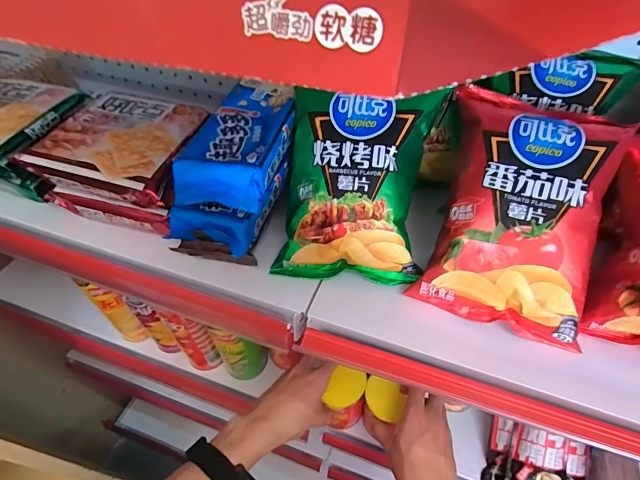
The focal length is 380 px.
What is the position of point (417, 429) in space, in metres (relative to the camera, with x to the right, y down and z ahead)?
(0.108, 0.208, 0.408)

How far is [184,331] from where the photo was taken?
1.730 feet

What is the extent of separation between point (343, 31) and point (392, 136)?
22.2 cm

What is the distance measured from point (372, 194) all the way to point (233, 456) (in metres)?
0.280

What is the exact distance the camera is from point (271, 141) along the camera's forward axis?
318 millimetres

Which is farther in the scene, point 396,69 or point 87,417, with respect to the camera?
point 87,417

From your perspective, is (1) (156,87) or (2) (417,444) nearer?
(2) (417,444)

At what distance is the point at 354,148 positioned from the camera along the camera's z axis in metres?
0.307

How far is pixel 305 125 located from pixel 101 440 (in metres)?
1.351

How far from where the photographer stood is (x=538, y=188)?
0.902 ft

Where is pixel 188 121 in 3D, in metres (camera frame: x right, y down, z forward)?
(-0.127, -0.116, 0.378)

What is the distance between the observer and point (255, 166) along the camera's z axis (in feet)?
0.970

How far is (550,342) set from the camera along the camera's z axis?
289 millimetres

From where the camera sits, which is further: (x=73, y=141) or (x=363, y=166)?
(x=73, y=141)

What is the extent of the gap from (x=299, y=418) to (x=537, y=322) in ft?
0.873

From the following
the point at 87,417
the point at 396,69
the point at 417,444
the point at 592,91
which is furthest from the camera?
the point at 87,417

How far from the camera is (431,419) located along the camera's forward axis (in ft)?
1.368

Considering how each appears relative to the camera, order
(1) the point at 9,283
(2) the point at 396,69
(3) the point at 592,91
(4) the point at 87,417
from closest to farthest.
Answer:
1. (2) the point at 396,69
2. (3) the point at 592,91
3. (1) the point at 9,283
4. (4) the point at 87,417

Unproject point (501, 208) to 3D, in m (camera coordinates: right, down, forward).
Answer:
(0.140, -0.025, 0.281)

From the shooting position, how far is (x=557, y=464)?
1.542 ft

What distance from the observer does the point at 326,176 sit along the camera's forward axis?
0.314 m

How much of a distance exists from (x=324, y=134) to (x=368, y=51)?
8.97 inches

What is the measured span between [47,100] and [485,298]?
1.550ft
